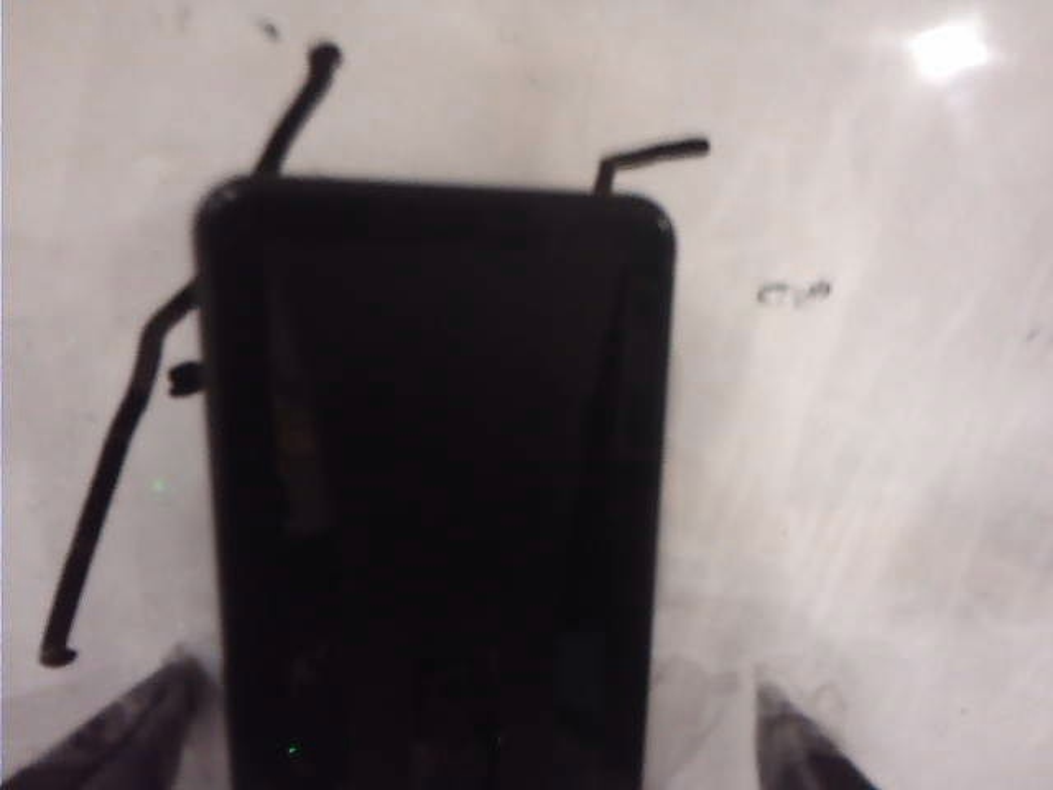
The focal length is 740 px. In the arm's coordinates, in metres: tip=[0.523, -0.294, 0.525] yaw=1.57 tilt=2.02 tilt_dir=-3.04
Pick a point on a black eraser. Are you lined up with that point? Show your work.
Black eraser: at (436, 479)
Going straight down, the gripper lands at: (467, 696)
Error right in the picture ≈ -0.010 m
Error up in the picture ≈ 0.004 m
Picture right, in the arm's axes = (cos(yaw), sin(yaw)) = (cos(1.57), sin(1.57)) = (0.001, 1.000)
Picture up, in the arm's axes = (-sin(yaw), cos(yaw)) = (-1.000, 0.001)
Move = error right · picture right + error up · picture up = -0.010 · (0.001, 1.000) + 0.004 · (-1.000, 0.001) = (-0.004, -0.010) m
Target = tip + move = (0.523, -0.294) + (-0.004, -0.010) = (0.519, -0.304) m
Length of the move = √((-0.004)² + (-0.010)²) = 0.011 m
Lined up (within 0.02 m)? 0.011 < 0.02, so yes
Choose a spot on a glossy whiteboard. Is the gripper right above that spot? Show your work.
Glossy whiteboard: at (854, 492)
Going straight down, the gripper lands at: (467, 696)
Error right in the picture ≈ 0.054 m
Error up in the picture ≈ 0.028 m
Picture right, in the arm's axes = (cos(yaw), sin(yaw)) = (cos(1.57), sin(1.57)) = (0.001, 1.000)
Picture up, in the arm's axes = (-sin(yaw), cos(yaw)) = (-1.000, 0.001)
Move = error right · picture right + error up · picture up = 0.054 · (0.001, 1.000) + 0.028 · (-1.000, 0.001) = (-0.028, 0.054) m
Target = tip + move = (0.523, -0.294) + (-0.028, 0.054) = (0.495, -0.240) m
Length of the move = √((-0.028)² + 0.054²) = 0.061 m
Lined up (within 0.02 m)? 0.061 ≥ 0.02, so no
